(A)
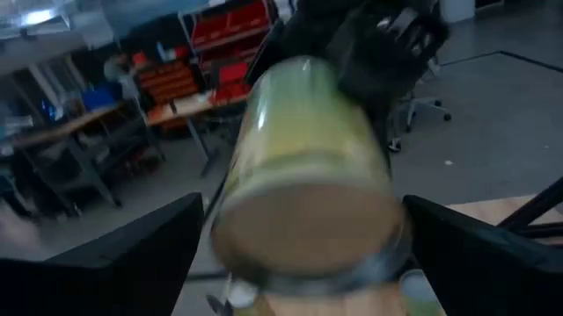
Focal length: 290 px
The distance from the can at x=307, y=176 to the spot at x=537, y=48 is 5.23 metres.
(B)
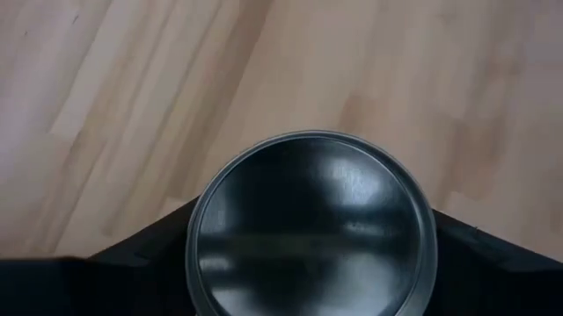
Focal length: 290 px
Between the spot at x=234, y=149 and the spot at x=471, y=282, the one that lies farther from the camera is the spot at x=234, y=149.
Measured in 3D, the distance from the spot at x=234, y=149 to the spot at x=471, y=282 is 0.23 metres.
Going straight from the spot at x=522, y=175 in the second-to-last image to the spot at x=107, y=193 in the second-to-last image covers 4.02 metres.
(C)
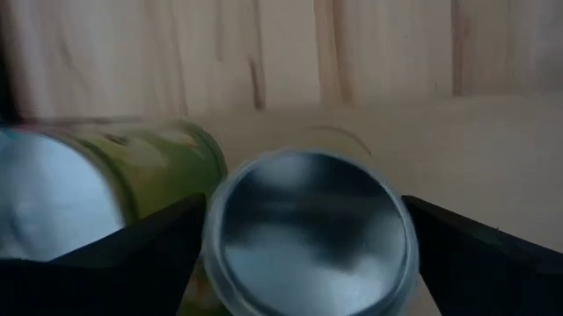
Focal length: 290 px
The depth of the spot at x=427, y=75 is 0.20 metres.
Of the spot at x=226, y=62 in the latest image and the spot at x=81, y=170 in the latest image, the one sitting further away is the spot at x=226, y=62 in the latest image.
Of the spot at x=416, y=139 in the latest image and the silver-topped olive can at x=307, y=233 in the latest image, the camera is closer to the silver-topped olive can at x=307, y=233 in the latest image.
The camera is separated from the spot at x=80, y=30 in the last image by 0.25 metres.
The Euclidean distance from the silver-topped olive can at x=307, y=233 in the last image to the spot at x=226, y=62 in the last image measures 0.18 metres.
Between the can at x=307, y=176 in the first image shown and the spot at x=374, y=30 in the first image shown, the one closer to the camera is the can at x=307, y=176 in the first image shown.
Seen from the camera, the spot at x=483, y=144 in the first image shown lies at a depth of 2.34 metres.
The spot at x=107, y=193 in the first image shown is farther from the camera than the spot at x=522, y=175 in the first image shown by 1.46 metres.
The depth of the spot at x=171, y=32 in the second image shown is 0.28 metres.
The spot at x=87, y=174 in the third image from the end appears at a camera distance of 3.30 metres.
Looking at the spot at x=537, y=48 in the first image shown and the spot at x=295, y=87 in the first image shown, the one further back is the spot at x=537, y=48 in the first image shown.
